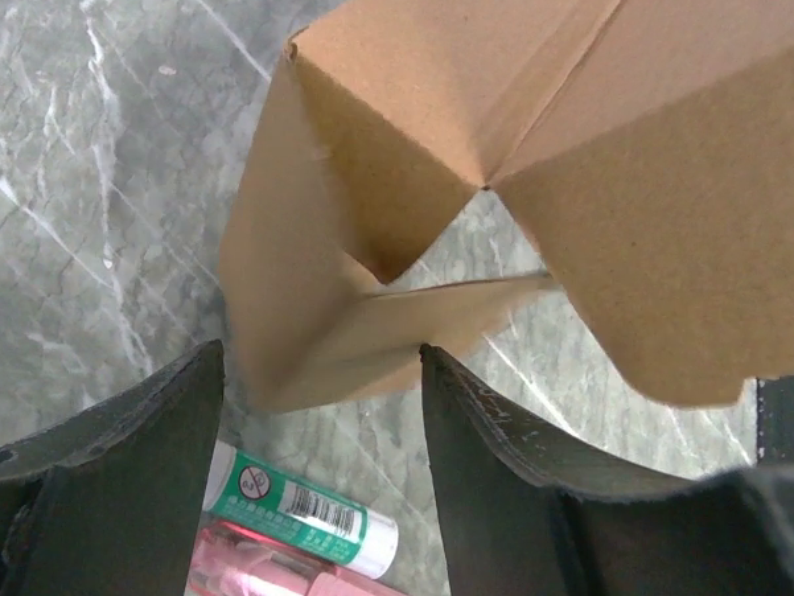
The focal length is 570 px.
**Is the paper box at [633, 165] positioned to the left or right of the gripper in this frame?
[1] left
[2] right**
2

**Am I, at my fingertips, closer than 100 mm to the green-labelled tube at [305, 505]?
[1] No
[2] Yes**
2

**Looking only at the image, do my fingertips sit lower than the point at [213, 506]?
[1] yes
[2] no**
2

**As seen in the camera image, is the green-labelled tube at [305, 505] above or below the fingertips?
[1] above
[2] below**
2

